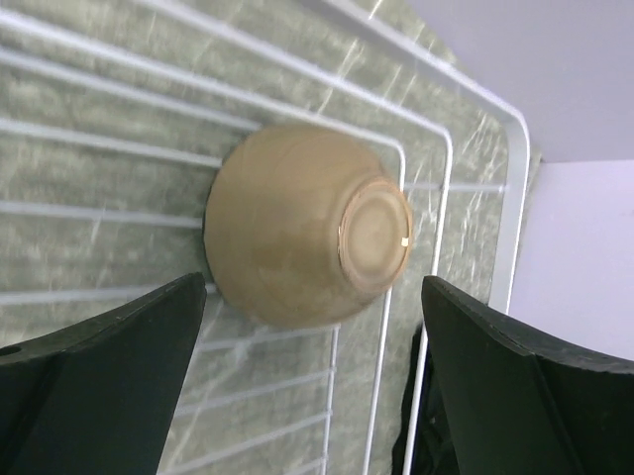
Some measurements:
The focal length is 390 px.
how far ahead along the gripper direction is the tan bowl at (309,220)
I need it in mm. Around 27 millimeters forward.
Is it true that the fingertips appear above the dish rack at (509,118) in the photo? No.
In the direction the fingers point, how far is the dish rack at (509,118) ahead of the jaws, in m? The dish rack at (509,118): 0.077 meters.
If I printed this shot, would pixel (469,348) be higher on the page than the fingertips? No.
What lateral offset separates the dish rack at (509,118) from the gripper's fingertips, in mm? Best guess: 91 millimeters to the right.
